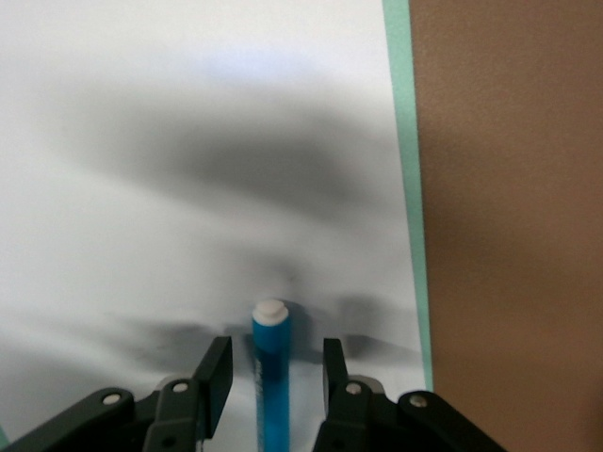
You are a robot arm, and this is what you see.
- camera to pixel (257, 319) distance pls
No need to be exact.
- approx. 15 cm
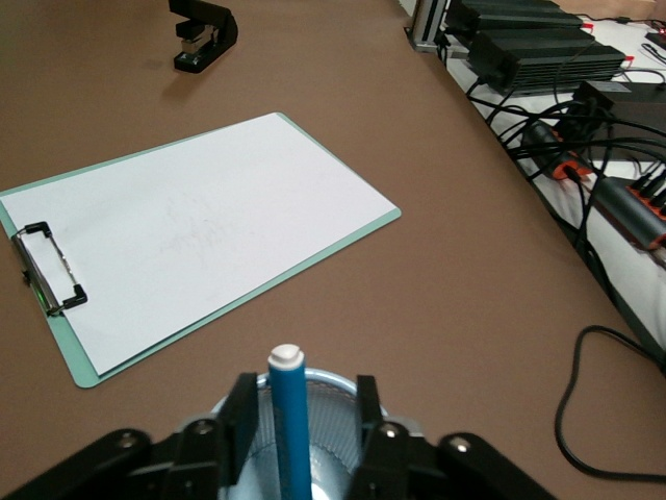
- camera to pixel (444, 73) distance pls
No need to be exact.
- approx. 66 cm
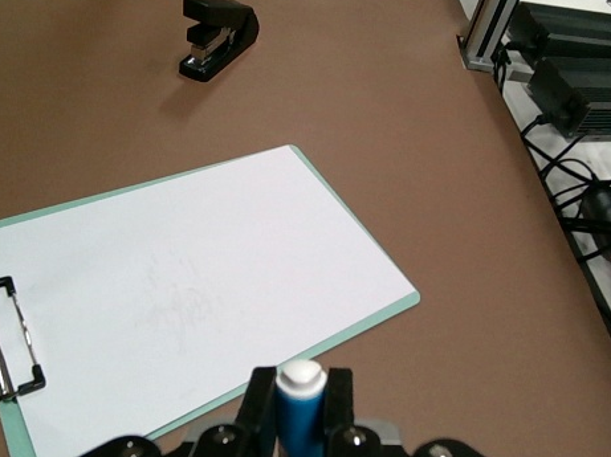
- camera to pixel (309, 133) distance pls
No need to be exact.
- approx. 57 cm
